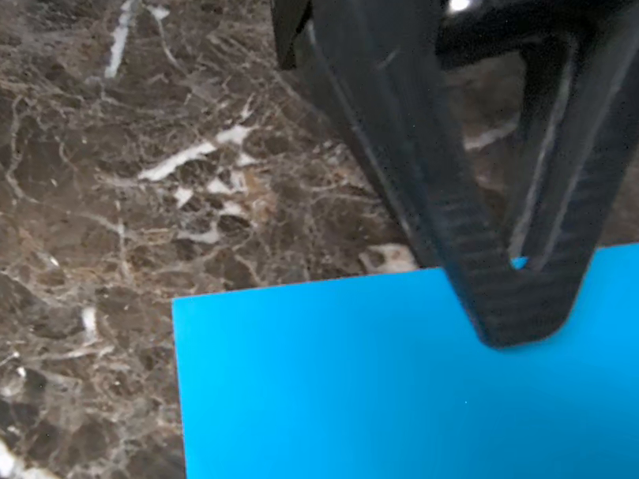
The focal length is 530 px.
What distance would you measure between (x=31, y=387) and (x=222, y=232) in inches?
2.69

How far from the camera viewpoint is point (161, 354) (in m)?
0.129

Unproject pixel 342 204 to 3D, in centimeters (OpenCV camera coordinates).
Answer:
(0.5, -0.8, 16.7)

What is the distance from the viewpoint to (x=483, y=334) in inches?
4.93

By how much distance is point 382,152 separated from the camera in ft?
0.379

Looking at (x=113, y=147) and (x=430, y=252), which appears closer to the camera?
(x=430, y=252)

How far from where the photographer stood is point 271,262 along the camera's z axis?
152 mm

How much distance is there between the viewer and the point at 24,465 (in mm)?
105

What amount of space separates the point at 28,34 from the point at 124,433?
6.98 inches

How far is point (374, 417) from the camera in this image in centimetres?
11.7

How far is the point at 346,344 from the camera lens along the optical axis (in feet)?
0.404

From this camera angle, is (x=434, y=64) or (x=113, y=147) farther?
(x=113, y=147)

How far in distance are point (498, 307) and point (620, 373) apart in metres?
0.030

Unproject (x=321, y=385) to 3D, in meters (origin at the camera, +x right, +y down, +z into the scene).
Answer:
(0.000, 0.030, 0.120)

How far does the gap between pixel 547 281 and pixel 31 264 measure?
12.5cm

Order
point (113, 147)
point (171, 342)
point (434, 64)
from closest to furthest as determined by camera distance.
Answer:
point (434, 64), point (171, 342), point (113, 147)

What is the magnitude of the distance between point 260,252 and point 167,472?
0.064 meters

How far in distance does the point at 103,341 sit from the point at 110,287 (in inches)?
0.66

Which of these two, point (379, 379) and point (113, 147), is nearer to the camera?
point (379, 379)

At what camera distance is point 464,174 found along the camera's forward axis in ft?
0.378

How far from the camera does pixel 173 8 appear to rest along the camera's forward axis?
22.9 cm

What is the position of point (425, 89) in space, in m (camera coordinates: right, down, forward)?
(0.016, -0.023, 0.108)

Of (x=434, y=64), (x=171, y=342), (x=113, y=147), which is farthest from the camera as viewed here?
(x=113, y=147)
